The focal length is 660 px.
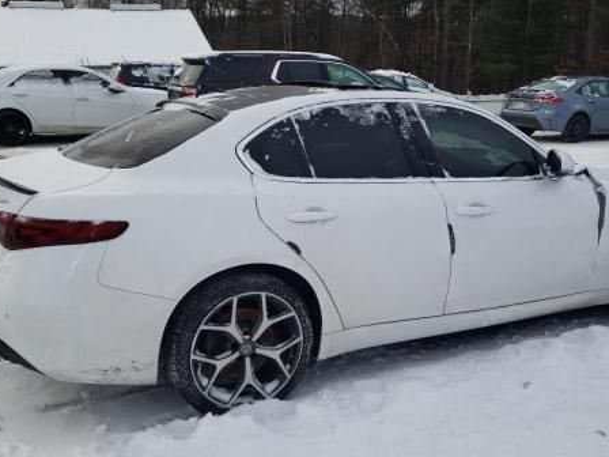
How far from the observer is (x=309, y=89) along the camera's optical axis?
382cm

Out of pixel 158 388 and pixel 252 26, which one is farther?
pixel 252 26

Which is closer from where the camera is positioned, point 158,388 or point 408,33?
point 158,388

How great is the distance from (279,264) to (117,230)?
2.39 feet

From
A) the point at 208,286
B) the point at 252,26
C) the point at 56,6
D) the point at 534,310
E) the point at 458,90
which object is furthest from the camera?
the point at 252,26

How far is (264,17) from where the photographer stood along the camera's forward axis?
1860 inches

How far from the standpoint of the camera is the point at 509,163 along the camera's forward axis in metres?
3.85

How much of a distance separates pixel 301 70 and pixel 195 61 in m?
1.85

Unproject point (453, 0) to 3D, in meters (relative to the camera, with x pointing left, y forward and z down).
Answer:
(-8.83, 38.90, -13.51)

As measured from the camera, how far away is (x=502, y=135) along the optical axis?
3909mm

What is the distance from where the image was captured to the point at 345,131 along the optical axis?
11.4ft

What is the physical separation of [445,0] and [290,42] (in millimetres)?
12832

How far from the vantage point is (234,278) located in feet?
10.0

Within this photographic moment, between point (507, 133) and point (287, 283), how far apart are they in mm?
1702

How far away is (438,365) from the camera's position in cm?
369

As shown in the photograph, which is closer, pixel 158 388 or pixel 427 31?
pixel 158 388

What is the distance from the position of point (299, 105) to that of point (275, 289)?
3.23 feet

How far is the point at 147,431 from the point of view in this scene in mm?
3043

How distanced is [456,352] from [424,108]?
144 cm

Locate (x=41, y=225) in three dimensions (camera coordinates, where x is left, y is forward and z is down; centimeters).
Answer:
(109, 284, -1)

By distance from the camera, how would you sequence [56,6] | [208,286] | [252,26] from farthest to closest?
[252,26] → [56,6] → [208,286]

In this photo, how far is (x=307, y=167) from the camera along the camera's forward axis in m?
3.30

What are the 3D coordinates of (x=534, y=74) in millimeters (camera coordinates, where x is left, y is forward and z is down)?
(-11925, 33674, -7991)
